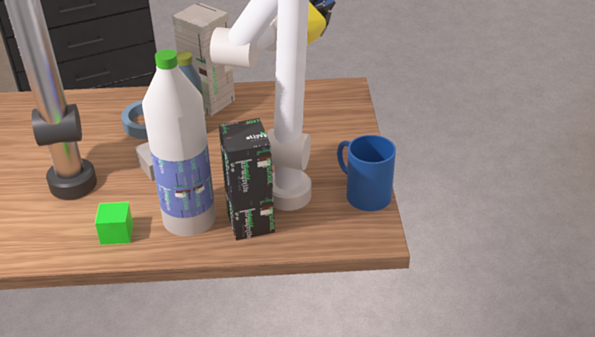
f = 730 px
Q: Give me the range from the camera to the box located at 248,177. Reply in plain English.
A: In camera coordinates, the box located at 248,177 has a depth of 1.106 m.
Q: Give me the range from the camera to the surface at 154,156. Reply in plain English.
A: In camera coordinates, the surface at 154,156 has a depth of 1.107 m.
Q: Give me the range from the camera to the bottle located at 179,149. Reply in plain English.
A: In camera coordinates, the bottle located at 179,149 has a depth of 1.079 m.
